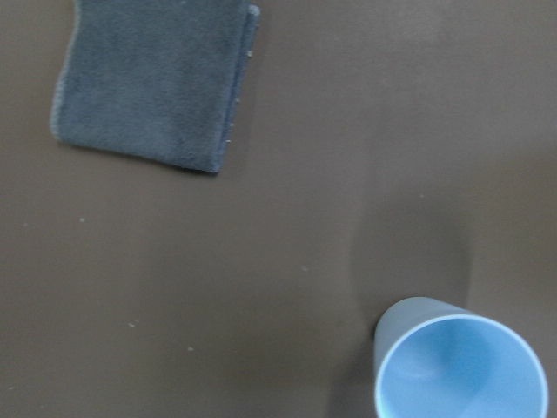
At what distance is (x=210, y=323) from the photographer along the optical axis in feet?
0.932

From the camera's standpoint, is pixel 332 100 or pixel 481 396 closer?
pixel 481 396

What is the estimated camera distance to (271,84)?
280 mm

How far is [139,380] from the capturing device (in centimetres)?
28.9

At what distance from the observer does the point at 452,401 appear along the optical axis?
0.239 metres

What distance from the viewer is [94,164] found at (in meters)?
0.293

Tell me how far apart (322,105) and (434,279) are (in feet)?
0.458

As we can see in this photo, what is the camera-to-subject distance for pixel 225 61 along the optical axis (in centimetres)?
27.2

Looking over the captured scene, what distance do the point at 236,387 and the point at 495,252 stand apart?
0.651ft

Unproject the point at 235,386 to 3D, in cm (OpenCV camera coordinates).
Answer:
(-3.1, 12.5, 28.2)

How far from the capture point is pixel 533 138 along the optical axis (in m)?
0.262

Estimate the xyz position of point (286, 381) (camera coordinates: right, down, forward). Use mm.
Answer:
(5, 120, 278)

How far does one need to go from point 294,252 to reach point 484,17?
20.1cm

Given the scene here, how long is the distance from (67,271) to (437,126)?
28.1 centimetres

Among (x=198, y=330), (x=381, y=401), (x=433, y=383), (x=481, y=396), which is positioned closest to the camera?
(x=381, y=401)

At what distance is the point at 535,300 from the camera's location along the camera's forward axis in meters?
0.263

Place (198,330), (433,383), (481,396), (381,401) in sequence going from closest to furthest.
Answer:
(381,401) → (481,396) → (433,383) → (198,330)

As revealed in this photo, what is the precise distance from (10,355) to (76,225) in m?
0.112

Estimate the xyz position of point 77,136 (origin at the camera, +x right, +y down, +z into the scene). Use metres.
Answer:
(-0.142, -0.050, 0.282)

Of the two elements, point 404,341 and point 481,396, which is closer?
point 481,396

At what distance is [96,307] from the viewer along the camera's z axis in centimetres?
29.3

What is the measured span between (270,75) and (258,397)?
22.5 cm

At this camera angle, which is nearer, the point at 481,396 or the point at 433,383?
the point at 481,396
